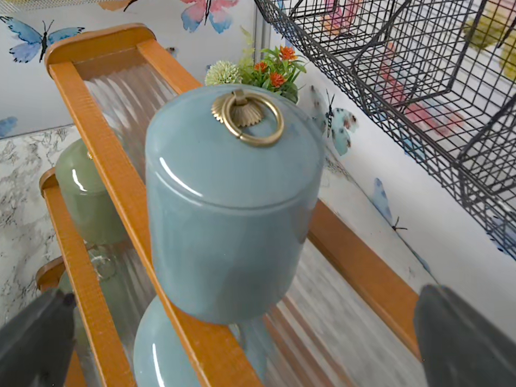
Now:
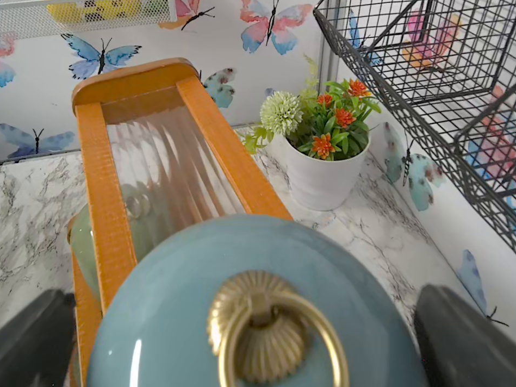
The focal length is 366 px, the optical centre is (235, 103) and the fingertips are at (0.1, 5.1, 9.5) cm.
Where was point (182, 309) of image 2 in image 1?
[192, 111]
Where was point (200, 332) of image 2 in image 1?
[208, 115]
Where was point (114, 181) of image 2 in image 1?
[100, 115]
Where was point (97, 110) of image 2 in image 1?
[70, 67]
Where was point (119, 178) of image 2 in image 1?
[102, 115]
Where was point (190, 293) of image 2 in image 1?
[195, 107]
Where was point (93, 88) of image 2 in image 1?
[64, 48]
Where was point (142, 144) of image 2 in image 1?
[111, 97]
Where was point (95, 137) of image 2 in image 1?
[74, 86]
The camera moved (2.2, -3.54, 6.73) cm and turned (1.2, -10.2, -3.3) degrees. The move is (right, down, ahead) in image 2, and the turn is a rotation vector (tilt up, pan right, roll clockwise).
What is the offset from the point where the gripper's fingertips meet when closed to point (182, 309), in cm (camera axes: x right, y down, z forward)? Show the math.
Match in image 1: (192, 111)
Lens distortion: small
With the camera's turn undone = (192, 111) rotated by (-1.2, 10.2, 3.3) degrees = (257, 118)
Parallax in y = 118 − 309 = -191 px
Pixels from centre = 118 − 103 = 15 px
Depth = (focal length × move down − pixels from centre × move ahead) ÷ parallax = (366 × (-3.54) − 15 × 6.73) ÷ (-191) = (-1295.64 − 100.95) ÷ (-191) = -1396.59 ÷ (-191) = 7.3 cm
Right of the camera ≈ -1.1 cm
Down from the camera ≈ 3.8 cm
From the fingertips = (right, down, depth) − fingertips = (-1.1, 3.8, 7.3) − (0.1, 5.1, 9.5) = (-1.2, -1.3, -2.2) cm
Would the fingertips close on that exact spot? no
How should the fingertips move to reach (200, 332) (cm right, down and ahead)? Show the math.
Match in image 1: (208, 115)
Lens distortion: small
With the camera's turn undone = (208, 115) rotated by (-1.2, 10.2, 3.3) degrees = (272, 123)
Parallax in y = 123 − 332 = -209 px
Pixels from centre = 123 − 103 = 20 px
Depth = (focal length × move down − pixels from centre × move ahead) ÷ parallax = (366 × (-3.54) − 20 × 6.73) ÷ (-209) = (-1295.64 − 134.6) ÷ (-209) = -1430.24 ÷ (-209) = 6.8 cm
Right of the camera ≈ -0.7 cm
Down from the camera ≈ 3.9 cm
From the fingertips = (right, down, depth) − fingertips = (-0.7, 3.9, 6.8) − (0.1, 5.1, 9.5) = (-0.8, -1.2, -2.7) cm
Would the fingertips close on that exact spot? no
